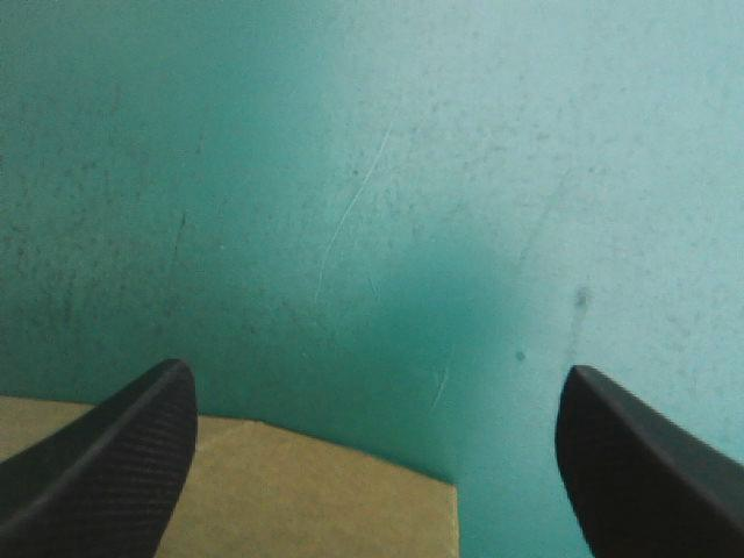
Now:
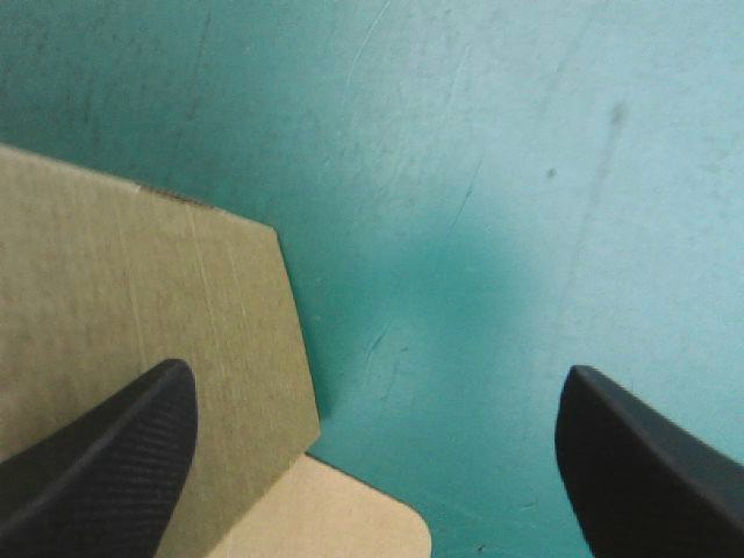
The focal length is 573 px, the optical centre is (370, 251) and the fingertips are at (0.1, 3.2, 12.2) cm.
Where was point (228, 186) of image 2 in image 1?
[209, 379]
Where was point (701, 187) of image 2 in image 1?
[668, 366]
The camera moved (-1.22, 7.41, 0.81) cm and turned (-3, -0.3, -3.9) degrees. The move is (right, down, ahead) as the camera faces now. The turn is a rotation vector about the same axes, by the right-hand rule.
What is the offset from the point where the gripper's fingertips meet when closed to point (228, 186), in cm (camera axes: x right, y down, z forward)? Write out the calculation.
In image 1: (209, 379)
Lens distortion: small
Without the rotation = (209, 379) rotated by (3, 0.3, 3.9) degrees = (207, 337)
Shift in y = 337 − 186 = 151 px
Pixels from centre = 337 − 251 = 86 px
Depth = (focal length × move down − pixels from centre × move ahead) ÷ shift = (573 × 7.41 − 86 × 0.81) ÷ 151 = (4245.93 − 69.66) ÷ 151 = 4176.27 ÷ 151 = 27.7 cm
Right of the camera = (x − centre x) × depth ÷ focal length = (228 − 370) × 27.7 ÷ 573 = -6.9 cm
Down from the camera = (y − centre y) × depth ÷ focal length = (186 − 251) × 27.7 ÷ 573 = -3.1 cm
From the fingertips = (right, down, depth) − fingertips = (-6.9, -3.1, 27.7) − (0.1, 3.2, 12.2) = (-7.0, -6.3, 15.5) cm
Is that point where the fingertips would close? no
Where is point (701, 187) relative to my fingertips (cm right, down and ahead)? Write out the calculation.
In image 1: (668, 366)
Lens distortion: small
Without the rotation = (668, 366) rotated by (3, 0.3, 3.9) degrees = (661, 355)
Shift in y = 355 − 187 = 168 px
Pixels from centre = 355 − 251 = 104 px
Depth = (focal length × move down − pixels from centre × move ahead) ÷ shift = (573 × 7.41 − 104 × 0.81) ÷ 168 = (4245.93 − 84.24) ÷ 168 = 4161.69 ÷ 168 = 24.8 cm
Right of the camera ≈ 14.1 cm
Down from the camera ≈ -2.7 cm
From the fingertips = (right, down, depth) − fingertips = (14.1, -2.7, 24.8) − (0.1, 3.2, 12.2) = (14.0, -5.9, 12.6) cm
Is that point where the fingertips would close? no
